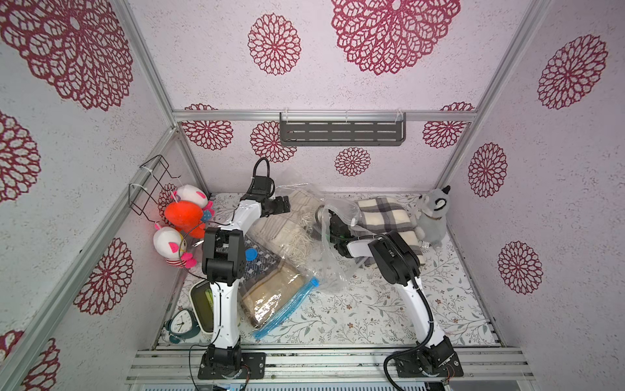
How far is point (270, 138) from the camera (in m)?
1.040
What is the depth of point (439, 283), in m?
0.933
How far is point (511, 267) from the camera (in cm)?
82.6
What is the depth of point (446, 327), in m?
0.832
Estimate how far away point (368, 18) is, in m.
0.729
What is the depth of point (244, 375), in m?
0.732
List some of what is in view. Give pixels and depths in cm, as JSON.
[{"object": "teal alarm clock", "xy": [184, 324], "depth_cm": 79.6}]
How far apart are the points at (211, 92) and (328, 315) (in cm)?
91.3
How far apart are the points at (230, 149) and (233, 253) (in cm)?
64.8
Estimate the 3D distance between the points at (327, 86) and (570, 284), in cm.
93.0
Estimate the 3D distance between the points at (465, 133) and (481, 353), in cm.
82.7
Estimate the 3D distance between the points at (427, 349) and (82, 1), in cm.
124.9
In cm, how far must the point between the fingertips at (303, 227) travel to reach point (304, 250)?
11.3
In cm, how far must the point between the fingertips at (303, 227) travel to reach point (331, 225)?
19.3
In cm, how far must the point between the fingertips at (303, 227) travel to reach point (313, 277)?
24.7
